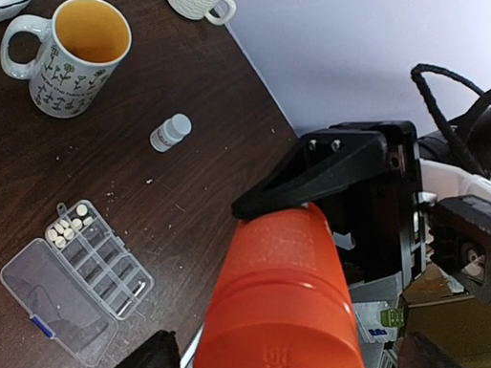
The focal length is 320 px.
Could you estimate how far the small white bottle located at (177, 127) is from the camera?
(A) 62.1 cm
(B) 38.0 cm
(B)
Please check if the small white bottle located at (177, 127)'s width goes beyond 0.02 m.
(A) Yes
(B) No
(A)
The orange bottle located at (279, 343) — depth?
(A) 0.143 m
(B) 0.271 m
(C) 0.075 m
(C)
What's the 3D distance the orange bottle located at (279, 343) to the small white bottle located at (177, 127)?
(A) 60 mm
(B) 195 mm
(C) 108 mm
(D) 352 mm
(D)
